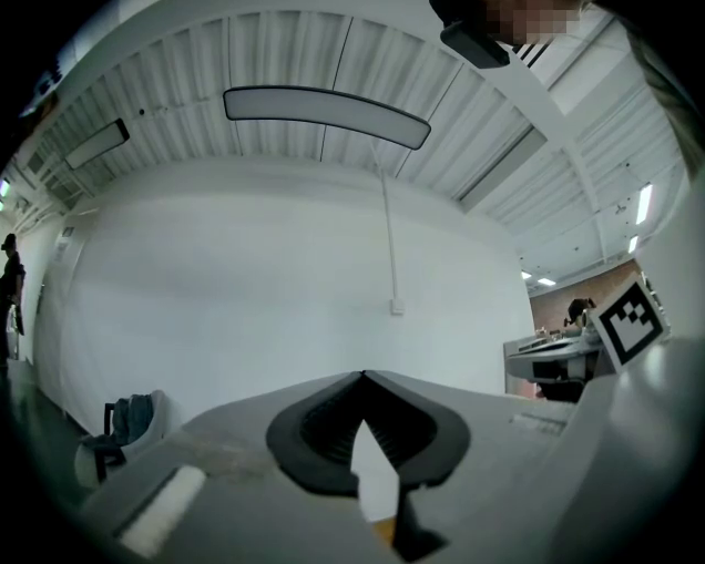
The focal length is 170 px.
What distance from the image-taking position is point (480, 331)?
3.484 ft

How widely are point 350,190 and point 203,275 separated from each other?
1.116 m

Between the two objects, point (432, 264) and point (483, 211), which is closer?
point (432, 264)

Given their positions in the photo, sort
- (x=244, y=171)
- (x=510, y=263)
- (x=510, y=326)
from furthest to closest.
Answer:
1. (x=510, y=263)
2. (x=510, y=326)
3. (x=244, y=171)

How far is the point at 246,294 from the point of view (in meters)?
0.770

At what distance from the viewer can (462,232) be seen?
1.380 metres

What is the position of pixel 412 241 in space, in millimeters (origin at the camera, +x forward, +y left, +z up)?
(1156, -438, 301)

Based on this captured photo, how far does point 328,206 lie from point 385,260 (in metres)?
0.527

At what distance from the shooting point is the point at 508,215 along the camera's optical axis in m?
1.578

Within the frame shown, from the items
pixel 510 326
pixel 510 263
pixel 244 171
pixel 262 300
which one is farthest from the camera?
pixel 510 263

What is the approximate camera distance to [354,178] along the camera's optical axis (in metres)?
1.227

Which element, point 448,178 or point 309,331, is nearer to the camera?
point 309,331

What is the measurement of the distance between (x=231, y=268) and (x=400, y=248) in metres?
1.039

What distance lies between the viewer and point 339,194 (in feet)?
3.708

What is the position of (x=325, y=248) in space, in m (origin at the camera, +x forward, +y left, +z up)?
(0.959, 0.159, 0.195)

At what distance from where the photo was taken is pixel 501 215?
1615 millimetres

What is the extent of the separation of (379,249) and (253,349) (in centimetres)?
90.5

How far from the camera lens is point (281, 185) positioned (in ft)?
3.402

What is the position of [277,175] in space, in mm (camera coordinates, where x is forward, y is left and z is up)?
(1061, 554, 785)

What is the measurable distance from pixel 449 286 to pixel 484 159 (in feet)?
3.892

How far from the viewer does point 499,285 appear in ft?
4.280

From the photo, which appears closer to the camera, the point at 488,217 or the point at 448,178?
the point at 448,178

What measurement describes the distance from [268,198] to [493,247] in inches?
85.24
